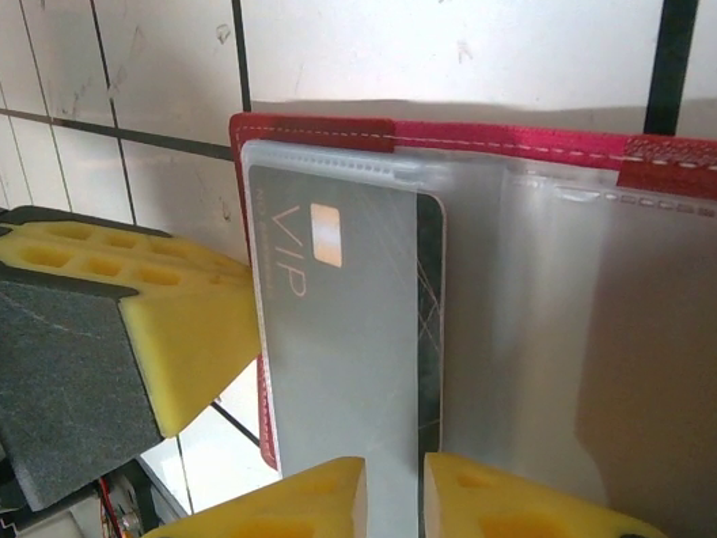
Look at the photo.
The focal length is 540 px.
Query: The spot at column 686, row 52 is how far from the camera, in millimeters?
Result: Close to 61 millimeters.
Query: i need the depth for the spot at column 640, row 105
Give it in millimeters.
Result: 66 millimeters, roughly.
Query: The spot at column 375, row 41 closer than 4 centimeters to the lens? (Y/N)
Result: N.
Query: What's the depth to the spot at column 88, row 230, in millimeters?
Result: The spot at column 88, row 230 sits about 143 millimeters away.
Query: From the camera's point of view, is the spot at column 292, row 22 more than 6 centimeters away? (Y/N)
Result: Y.
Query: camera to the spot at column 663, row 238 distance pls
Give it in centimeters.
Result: Roughly 6.4 centimeters.
